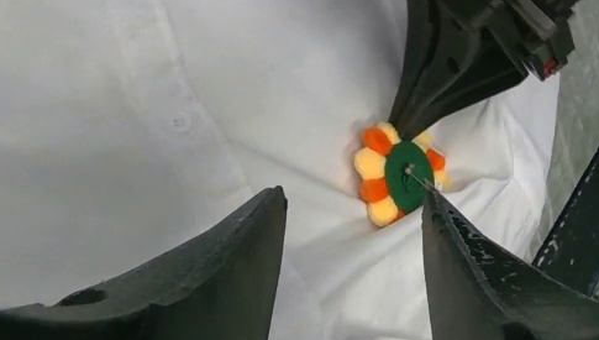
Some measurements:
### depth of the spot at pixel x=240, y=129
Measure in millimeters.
Depth: 261 mm.

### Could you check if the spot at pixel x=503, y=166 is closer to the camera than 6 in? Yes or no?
no

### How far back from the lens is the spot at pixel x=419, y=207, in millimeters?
Roughly 296 mm.

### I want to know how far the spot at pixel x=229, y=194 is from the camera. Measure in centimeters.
Somewhere near 24 cm.

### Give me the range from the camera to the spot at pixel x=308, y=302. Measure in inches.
About 10 in.

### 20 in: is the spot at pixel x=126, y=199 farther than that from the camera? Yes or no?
no

